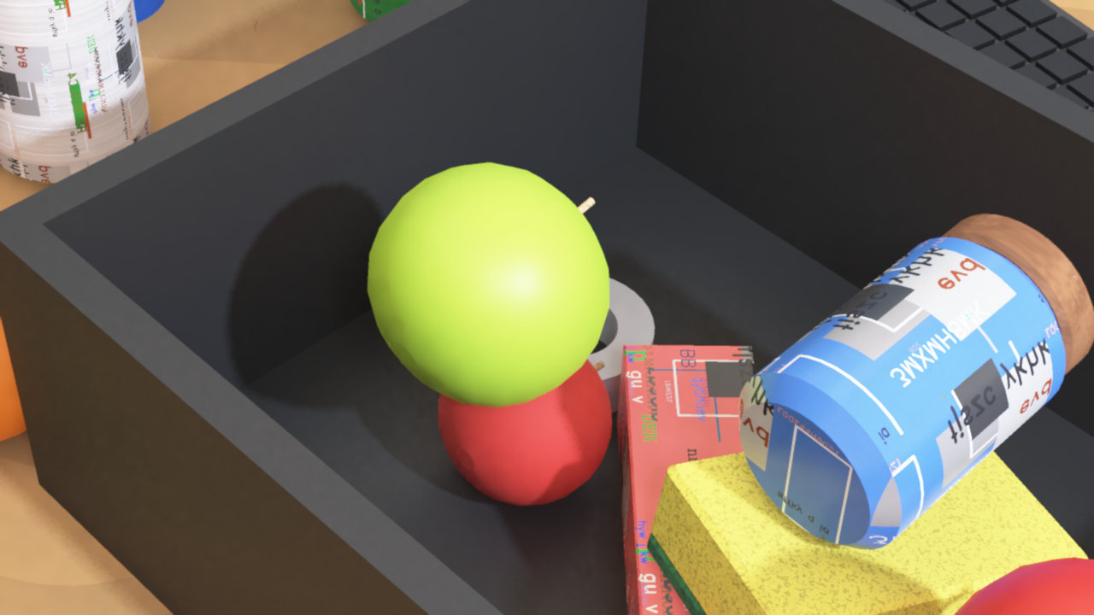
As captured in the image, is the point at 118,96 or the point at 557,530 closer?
the point at 557,530

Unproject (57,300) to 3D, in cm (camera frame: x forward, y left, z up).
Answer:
(56.0, 14.4, 0.2)

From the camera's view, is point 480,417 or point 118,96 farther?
point 118,96

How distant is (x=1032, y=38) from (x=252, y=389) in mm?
386

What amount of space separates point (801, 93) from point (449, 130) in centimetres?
13.2

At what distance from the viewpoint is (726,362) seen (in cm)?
65.2

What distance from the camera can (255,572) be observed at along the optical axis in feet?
1.800

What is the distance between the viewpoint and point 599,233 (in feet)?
2.493

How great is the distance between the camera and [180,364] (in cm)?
53.6

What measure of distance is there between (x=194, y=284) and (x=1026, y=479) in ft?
0.975

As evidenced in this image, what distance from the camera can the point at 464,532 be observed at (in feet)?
2.118

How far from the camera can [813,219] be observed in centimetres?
74.1

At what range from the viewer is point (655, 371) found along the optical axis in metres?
0.648

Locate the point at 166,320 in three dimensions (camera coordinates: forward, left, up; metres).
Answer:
(0.642, 0.128, -0.004)

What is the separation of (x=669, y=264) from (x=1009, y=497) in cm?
20.2

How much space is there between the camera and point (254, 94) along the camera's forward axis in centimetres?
62.7

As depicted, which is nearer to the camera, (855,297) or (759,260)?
(855,297)
